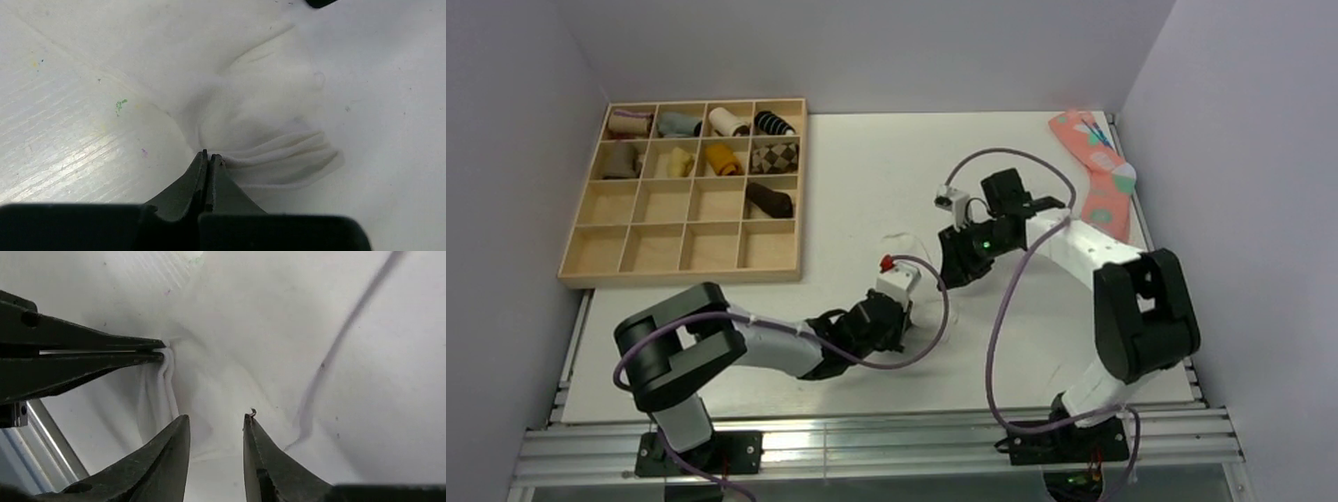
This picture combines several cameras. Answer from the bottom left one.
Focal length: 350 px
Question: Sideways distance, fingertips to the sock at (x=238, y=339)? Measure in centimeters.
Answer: Roughly 1.1cm right.

